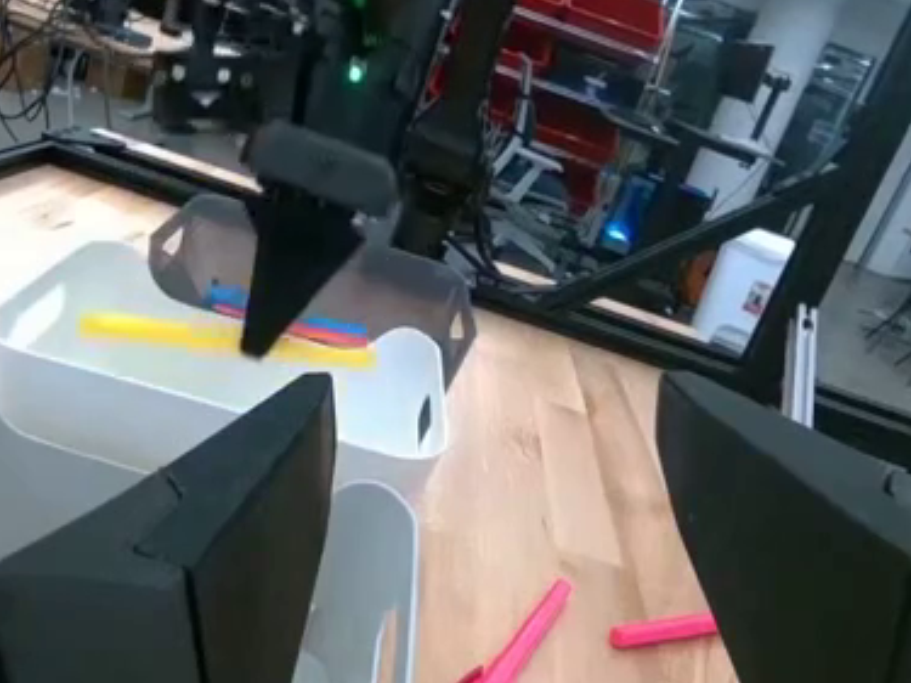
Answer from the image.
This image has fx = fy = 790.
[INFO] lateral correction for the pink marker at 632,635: right 8.6 cm
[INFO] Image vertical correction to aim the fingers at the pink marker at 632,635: down
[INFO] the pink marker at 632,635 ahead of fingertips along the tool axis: 20.1 cm
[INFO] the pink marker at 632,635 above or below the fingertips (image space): below
